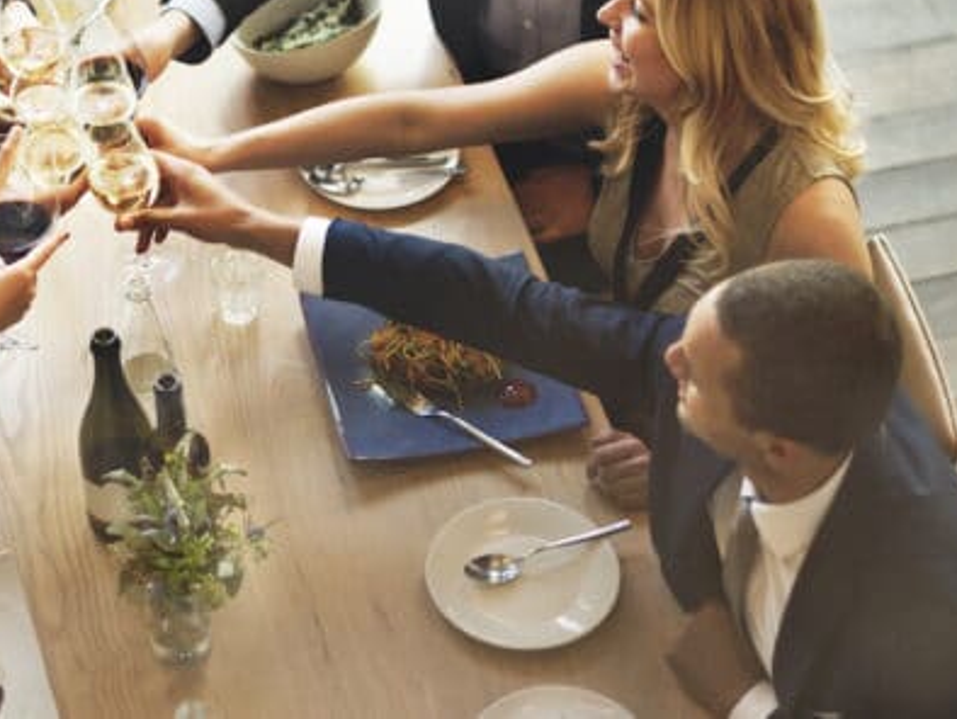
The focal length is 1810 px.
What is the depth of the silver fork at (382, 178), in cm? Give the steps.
Edges: (303, 181), (463, 171)
True size parallel to the image plane ≈ 22.4 cm
Size in the image = √((463 − 303)² + (181 − 171)²) = 160 px
Depth = focal length × true size / size in the image = 1810 × 22.4 / 160 = 253.4 cm
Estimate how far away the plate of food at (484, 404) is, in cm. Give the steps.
Edges: (300, 311), (587, 421)
True size parallel to the image plane ≈ 37.9 cm
Size in the image = √((587 − 300)² + (421 − 311)²) = 307 px
Depth = focal length × true size / size in the image = 1810 × 37.9 / 307 = 223.4 cm
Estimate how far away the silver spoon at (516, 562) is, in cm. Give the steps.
Edges: (462, 569), (632, 527)
True size parallel to the image plane ≈ 19.9 cm
Size in the image = √((632 − 462)² + (569 − 527)²) = 175 px
Depth = focal length × true size / size in the image = 1810 × 19.9 / 175 = 205.8 cm
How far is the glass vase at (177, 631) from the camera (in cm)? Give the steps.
Edges: (182, 598), (182, 665)
True size parallel to the image plane ≈ 7.3 cm
Size in the image = 665 − 598 = 67 px
Depth = focal length × true size / size in the image = 1810 × 7.3 / 67 = 197.2 cm
